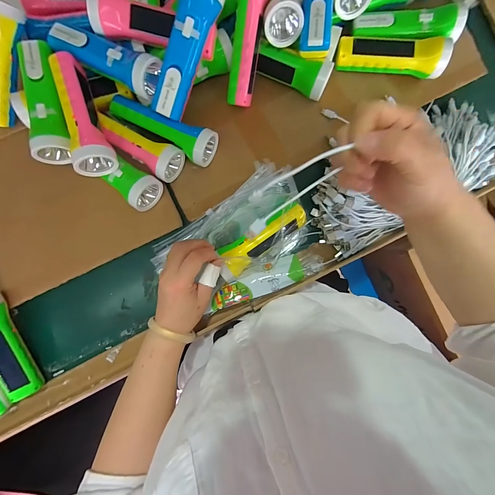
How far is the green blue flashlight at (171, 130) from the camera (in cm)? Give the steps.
Edge pixels: (111, 101), (215, 153)
Real size: about 17.7 cm
Size in pixels = sqrt((215 - 111)^2 + (153 - 101)^2) = 116 px
Focal length: about 260 px
Depth = focal length * real size / size in pixels = 260 * 17.7 / 116 = 39.7 cm
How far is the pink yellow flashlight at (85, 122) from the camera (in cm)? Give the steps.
Edge pixels: (54, 52), (101, 176)
Real size: about 18.1 cm
Size in pixels = sqrt((101 - 54)^2 + (176 - 52)^2) = 133 px
Depth = focal length * real size / size in pixels = 260 * 18.1 / 133 = 35.4 cm
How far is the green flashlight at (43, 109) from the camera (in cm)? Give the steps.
Edge pixels: (37, 40), (53, 165)
Real size: about 17.4 cm
Size in pixels = sqrt((53 - 37)^2 + (165 - 40)^2) = 126 px
Depth = focal length * real size / size in pixels = 260 * 17.4 / 126 = 35.9 cm
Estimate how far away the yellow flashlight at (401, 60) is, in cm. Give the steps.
Edge pixels: (336, 57), (450, 58)
Real size: about 17.9 cm
Size in pixels = sqrt((450 - 336)^2 + (58 - 57)^2) = 114 px
Depth = focal length * real size / size in pixels = 260 * 17.9 / 114 = 40.8 cm
